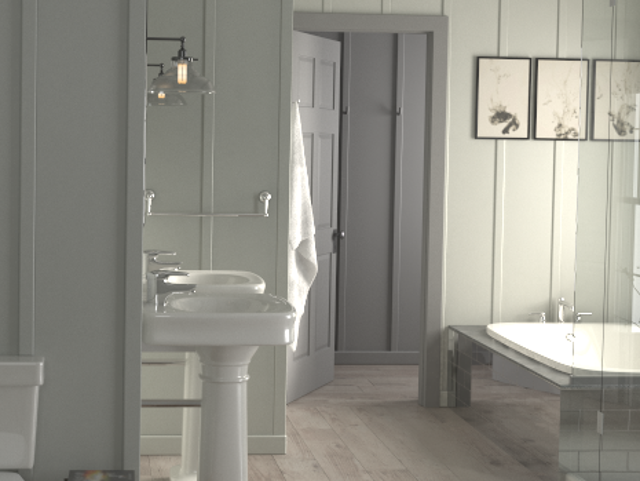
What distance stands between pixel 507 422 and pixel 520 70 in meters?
2.06

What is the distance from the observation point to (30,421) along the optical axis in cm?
375

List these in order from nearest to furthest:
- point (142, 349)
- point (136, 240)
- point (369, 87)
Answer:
point (136, 240) < point (142, 349) < point (369, 87)

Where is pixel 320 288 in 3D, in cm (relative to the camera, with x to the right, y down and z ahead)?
(0, 29, 736)

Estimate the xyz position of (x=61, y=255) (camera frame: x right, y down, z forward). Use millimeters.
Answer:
(-827, 49, 3838)

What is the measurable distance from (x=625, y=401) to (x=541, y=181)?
239 cm

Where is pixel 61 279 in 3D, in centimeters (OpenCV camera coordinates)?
(-83, 12, 384)

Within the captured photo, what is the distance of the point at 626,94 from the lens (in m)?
4.81

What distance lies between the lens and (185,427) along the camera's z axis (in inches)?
203

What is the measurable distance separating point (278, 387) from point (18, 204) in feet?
7.50

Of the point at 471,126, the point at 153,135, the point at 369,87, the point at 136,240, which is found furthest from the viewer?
the point at 369,87

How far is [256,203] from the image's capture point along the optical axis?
5717 mm

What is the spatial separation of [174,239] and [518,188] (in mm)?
2262

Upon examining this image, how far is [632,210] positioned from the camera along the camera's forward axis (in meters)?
4.77

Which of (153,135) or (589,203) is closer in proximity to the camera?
(589,203)

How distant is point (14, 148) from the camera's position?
3783 mm

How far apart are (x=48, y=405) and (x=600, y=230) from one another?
7.87 ft

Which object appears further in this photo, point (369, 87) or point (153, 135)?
point (369, 87)

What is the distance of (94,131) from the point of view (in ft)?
12.5

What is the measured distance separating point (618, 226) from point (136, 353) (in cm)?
206

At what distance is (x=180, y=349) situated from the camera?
431 cm

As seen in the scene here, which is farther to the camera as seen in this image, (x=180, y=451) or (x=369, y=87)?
(x=369, y=87)

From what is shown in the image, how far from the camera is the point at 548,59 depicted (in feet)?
22.8
